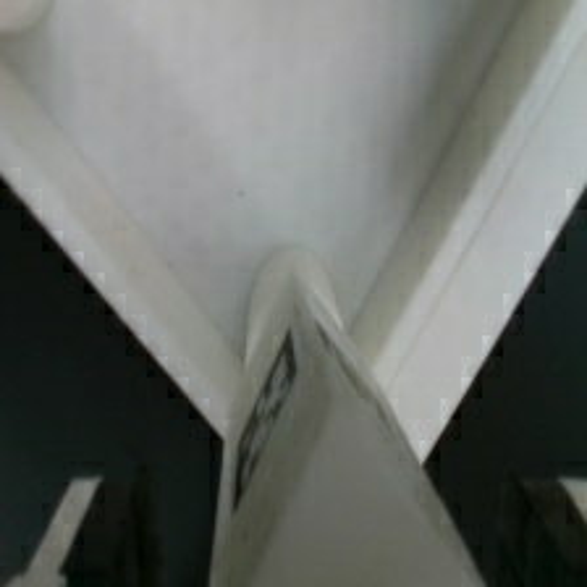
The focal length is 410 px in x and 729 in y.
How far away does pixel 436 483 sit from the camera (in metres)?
0.177

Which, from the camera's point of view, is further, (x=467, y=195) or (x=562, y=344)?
(x=562, y=344)

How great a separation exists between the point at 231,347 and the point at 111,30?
7.3cm

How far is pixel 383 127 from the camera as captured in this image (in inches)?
5.81

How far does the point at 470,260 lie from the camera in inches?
5.14

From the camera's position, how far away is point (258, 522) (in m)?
0.066

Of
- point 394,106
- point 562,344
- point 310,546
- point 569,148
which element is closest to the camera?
point 310,546

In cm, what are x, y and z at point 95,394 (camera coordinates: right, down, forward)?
(-7.8, 2.3, 15.9)

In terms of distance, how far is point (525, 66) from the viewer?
0.126 metres

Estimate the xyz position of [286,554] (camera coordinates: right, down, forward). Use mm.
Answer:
(-2, 22, 60)

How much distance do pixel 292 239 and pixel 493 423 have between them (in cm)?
9.6

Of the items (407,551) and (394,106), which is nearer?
(407,551)

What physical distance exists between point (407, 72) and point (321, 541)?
111 millimetres

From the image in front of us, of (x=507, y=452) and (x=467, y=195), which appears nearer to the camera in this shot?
(x=467, y=195)

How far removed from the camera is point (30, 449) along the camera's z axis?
0.162 m

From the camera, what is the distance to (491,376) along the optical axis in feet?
0.557

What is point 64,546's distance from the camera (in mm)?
68

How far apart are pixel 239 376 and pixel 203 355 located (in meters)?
0.018

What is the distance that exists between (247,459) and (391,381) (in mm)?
66

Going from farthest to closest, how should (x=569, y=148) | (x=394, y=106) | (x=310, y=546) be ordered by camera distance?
(x=394, y=106) → (x=569, y=148) → (x=310, y=546)

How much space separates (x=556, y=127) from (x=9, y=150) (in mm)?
160

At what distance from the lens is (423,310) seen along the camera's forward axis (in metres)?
0.132

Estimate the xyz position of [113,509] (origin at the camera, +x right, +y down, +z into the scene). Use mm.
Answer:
(-33, 22, 74)
